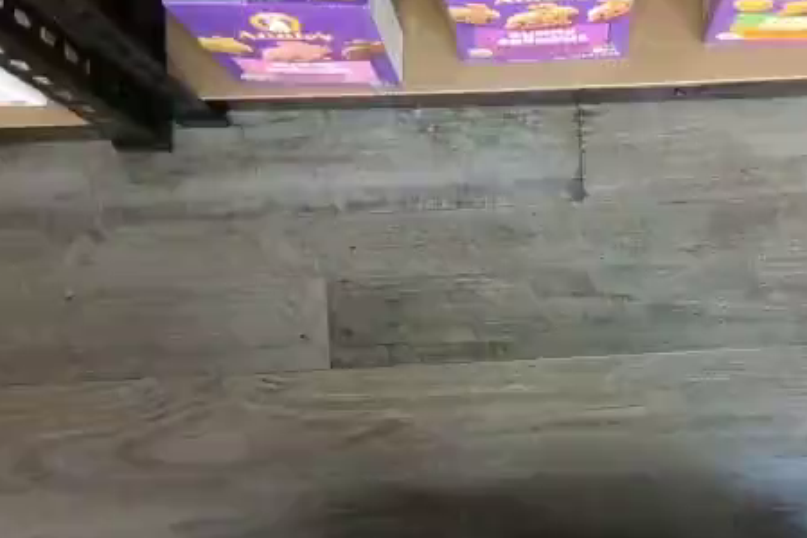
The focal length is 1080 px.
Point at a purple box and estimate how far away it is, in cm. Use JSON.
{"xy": [511, 11], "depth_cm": 80.6}
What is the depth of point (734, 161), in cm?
98.9
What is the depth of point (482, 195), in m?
0.993
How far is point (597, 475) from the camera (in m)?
0.987
